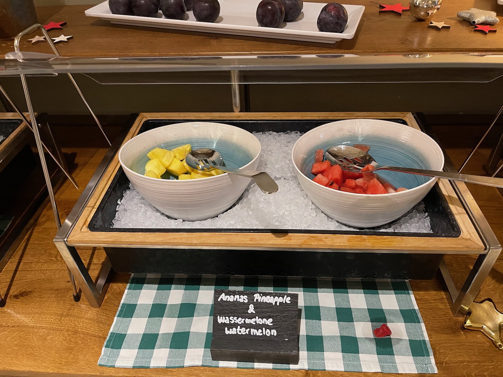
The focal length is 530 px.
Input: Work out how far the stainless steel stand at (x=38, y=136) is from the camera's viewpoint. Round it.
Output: 28 inches
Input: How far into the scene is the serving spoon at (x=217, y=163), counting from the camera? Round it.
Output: 32 inches
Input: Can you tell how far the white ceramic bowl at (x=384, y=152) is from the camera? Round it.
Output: 33 inches
